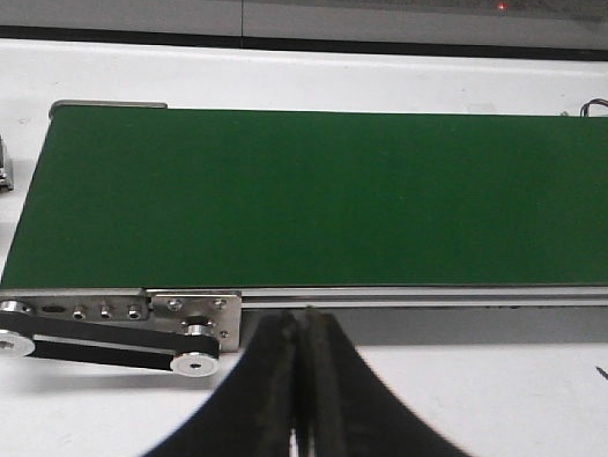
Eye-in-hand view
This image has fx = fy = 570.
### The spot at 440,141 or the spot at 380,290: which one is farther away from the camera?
spot at 440,141

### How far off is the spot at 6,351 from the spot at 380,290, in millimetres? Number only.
203

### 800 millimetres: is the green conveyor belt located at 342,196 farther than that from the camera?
no

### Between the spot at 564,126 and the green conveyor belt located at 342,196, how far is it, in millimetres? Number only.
188

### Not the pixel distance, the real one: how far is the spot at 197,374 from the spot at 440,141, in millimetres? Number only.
227

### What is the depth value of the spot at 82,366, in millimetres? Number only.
351

